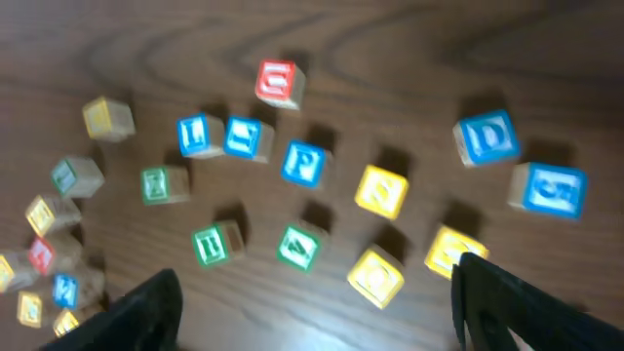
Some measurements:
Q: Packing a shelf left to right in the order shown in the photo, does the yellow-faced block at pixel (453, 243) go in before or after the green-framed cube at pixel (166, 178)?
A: After.
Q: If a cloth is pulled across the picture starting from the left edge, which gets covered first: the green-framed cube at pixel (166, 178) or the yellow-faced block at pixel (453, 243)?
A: The green-framed cube.
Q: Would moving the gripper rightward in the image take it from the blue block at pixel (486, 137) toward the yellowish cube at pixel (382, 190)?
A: No.
